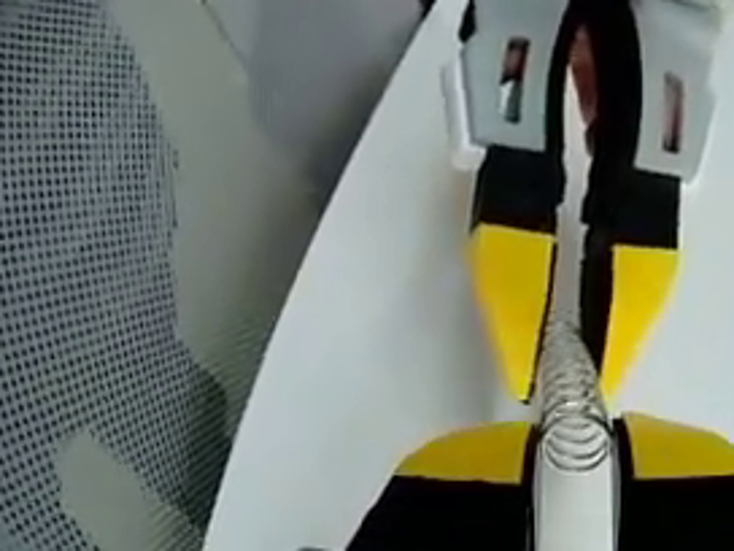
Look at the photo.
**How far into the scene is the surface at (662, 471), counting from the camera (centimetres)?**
Around 8.0 centimetres

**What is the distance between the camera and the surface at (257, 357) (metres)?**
Around 0.280 metres

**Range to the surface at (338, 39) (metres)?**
Around 0.327 metres

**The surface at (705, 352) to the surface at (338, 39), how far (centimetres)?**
Around 26.8 centimetres

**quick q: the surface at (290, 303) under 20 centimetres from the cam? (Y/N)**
N

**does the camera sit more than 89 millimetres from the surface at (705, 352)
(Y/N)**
Y

